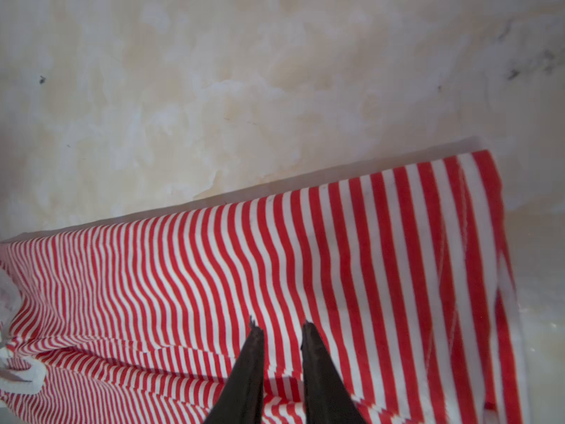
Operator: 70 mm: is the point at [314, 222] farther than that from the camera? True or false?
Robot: true
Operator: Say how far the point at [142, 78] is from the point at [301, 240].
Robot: 150 mm
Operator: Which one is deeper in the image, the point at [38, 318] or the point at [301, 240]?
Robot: the point at [38, 318]
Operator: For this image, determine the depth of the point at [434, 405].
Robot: 111 mm
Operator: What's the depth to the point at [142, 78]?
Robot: 161 mm
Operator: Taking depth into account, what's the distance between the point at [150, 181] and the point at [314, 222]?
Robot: 125 mm
